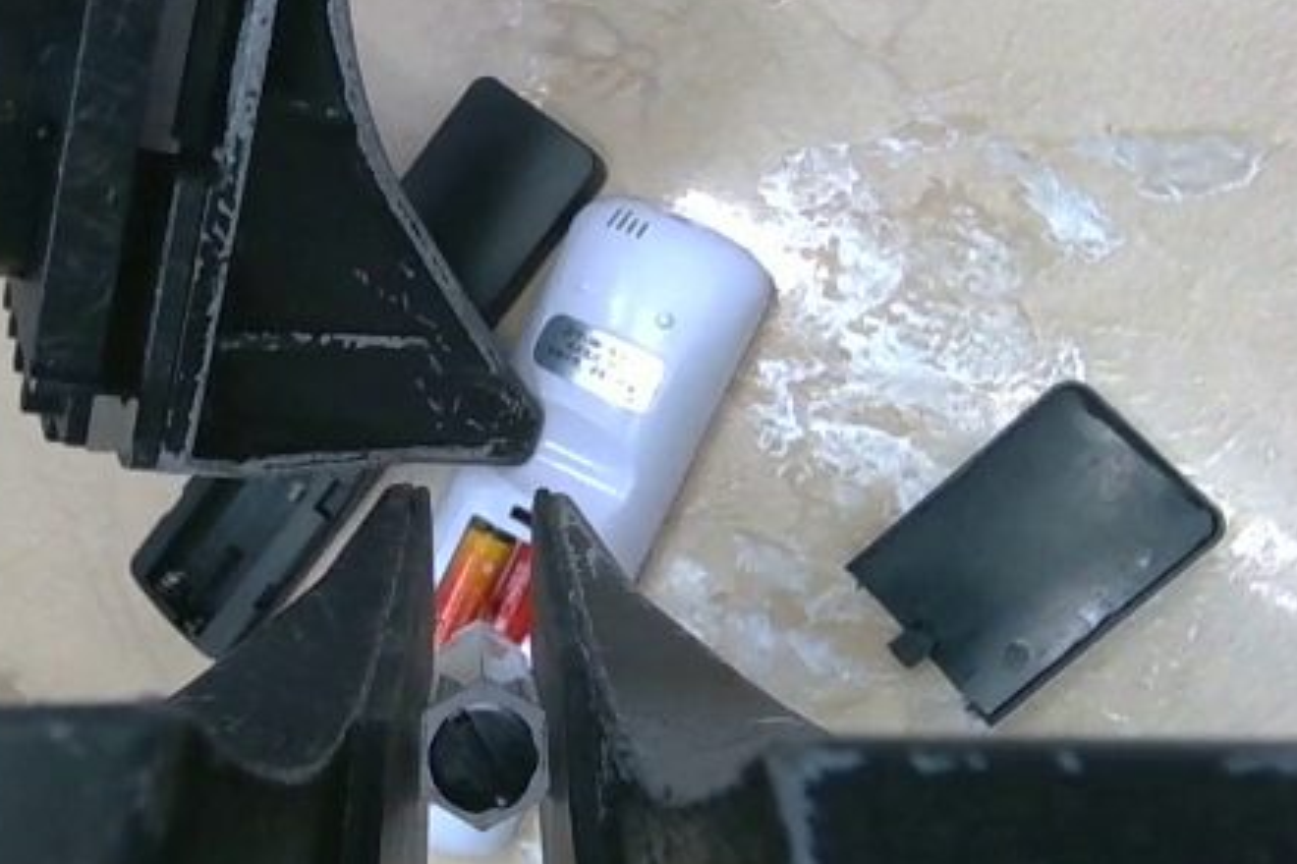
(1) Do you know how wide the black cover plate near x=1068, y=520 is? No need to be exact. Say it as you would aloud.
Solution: Four centimetres.
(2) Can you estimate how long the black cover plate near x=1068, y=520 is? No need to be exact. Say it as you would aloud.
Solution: Six centimetres.
